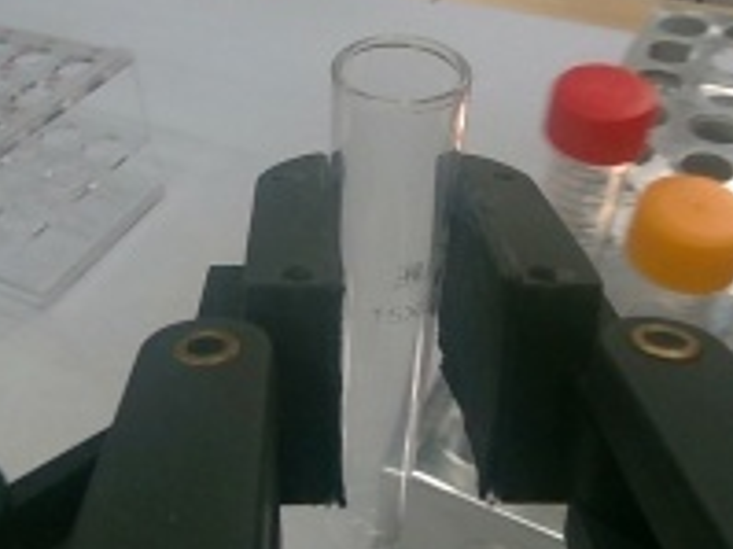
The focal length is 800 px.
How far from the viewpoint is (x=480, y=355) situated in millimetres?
86

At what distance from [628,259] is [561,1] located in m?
0.441

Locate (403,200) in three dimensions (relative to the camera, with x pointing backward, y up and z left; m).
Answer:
(-0.089, 0.008, -0.004)

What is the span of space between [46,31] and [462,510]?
17.03 inches

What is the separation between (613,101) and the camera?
0.156 metres

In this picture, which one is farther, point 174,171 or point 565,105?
point 174,171

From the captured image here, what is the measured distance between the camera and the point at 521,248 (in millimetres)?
82

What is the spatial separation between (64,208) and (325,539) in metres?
0.160

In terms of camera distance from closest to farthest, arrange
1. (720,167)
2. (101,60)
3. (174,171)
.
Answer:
(720,167) < (101,60) < (174,171)

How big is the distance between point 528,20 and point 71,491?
45.5 cm

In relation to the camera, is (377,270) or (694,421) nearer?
(694,421)

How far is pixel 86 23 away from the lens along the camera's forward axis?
490mm

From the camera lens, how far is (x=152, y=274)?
1.051 ft

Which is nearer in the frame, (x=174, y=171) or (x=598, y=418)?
(x=598, y=418)

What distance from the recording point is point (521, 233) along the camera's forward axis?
86 millimetres

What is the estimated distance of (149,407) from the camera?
2.56 inches

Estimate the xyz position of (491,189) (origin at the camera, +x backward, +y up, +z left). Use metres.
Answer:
(-0.094, 0.010, -0.015)

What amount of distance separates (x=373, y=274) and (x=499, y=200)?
0.017 meters

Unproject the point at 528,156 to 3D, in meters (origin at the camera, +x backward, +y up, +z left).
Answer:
(-0.371, 0.055, -0.075)

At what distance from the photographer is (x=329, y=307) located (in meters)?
0.077

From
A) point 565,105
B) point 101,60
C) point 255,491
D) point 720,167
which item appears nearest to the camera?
point 255,491

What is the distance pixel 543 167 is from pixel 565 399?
29.6cm

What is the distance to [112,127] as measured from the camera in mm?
344
